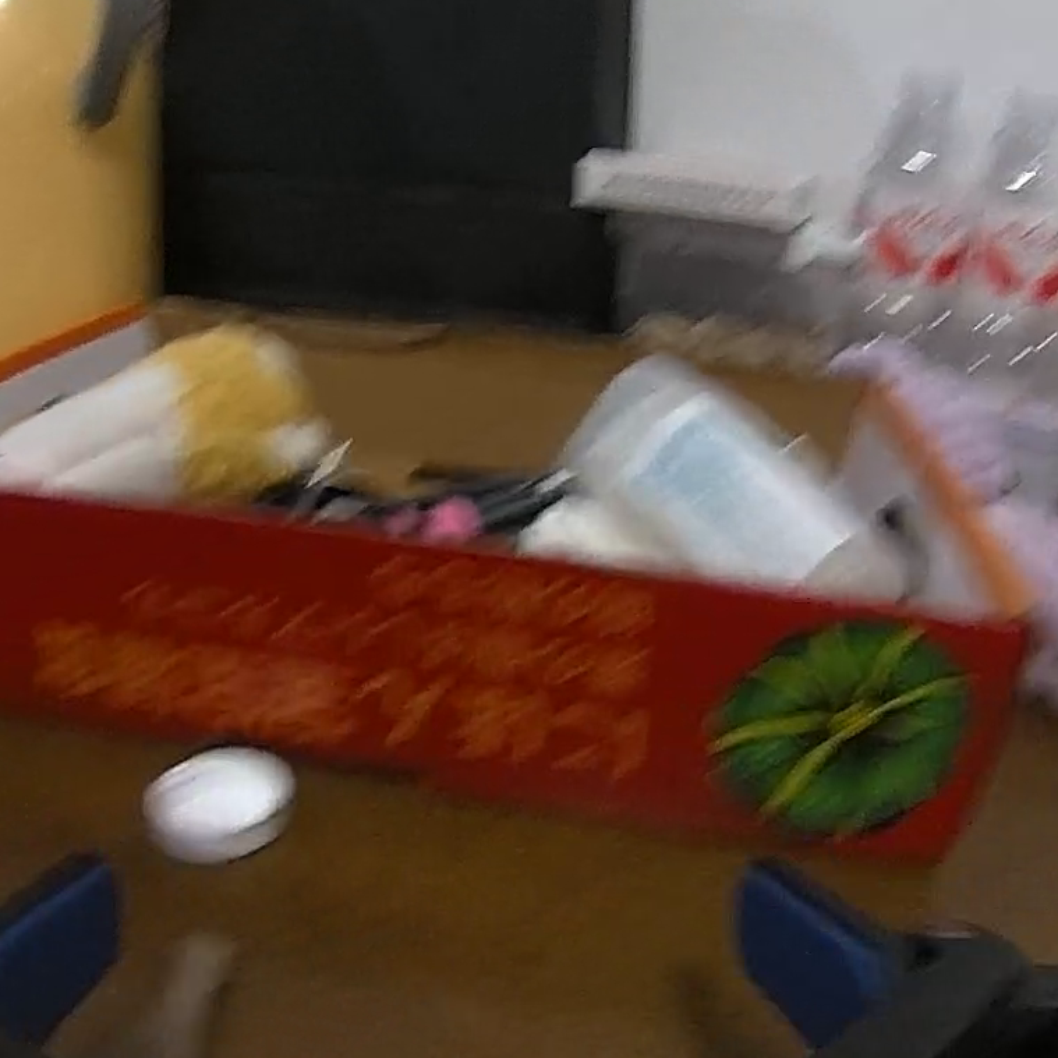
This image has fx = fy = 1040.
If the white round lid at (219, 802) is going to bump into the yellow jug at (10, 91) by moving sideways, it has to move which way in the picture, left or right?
left
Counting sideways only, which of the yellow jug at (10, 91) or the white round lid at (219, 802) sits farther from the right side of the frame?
the yellow jug
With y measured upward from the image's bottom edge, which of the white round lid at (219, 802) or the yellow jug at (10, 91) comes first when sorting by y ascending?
the white round lid
